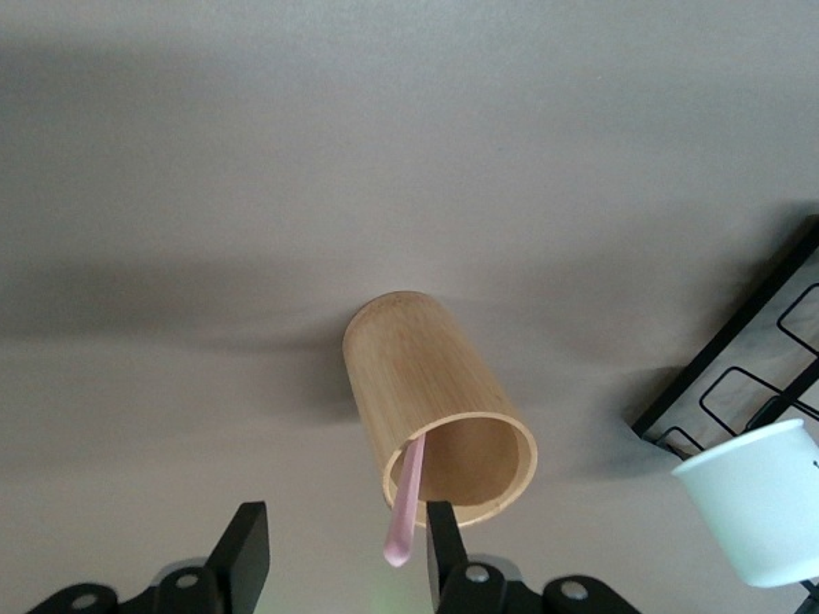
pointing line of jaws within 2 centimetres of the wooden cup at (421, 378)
No.

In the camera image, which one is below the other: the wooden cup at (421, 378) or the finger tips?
The finger tips.

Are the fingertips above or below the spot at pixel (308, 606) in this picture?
Above.

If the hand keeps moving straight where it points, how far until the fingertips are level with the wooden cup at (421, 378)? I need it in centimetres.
Approximately 10.6 centimetres.

